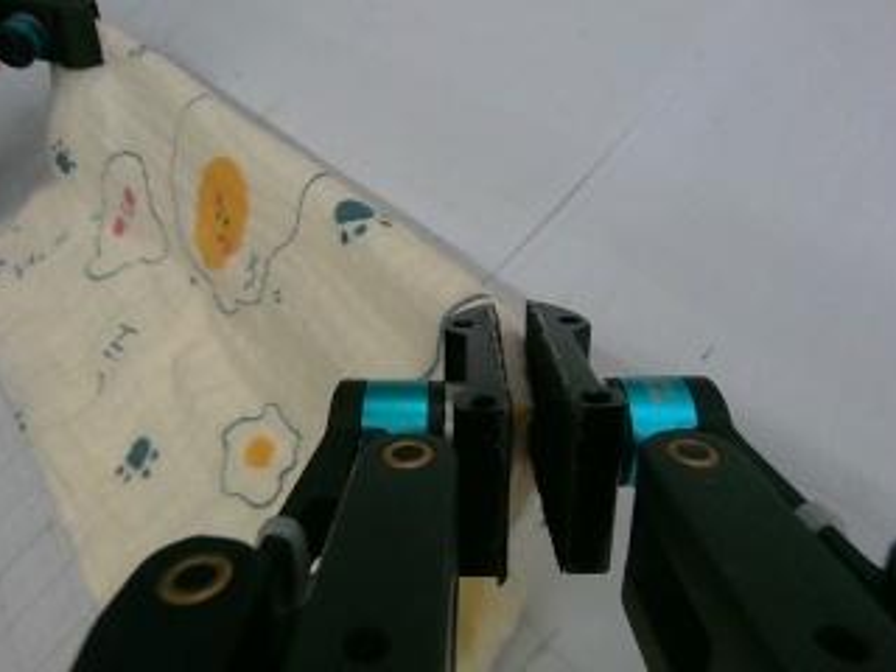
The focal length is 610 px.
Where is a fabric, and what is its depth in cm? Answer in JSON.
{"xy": [197, 284], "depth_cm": 22.1}
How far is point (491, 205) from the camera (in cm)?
18.4
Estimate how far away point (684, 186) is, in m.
0.162
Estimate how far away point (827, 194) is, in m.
0.146
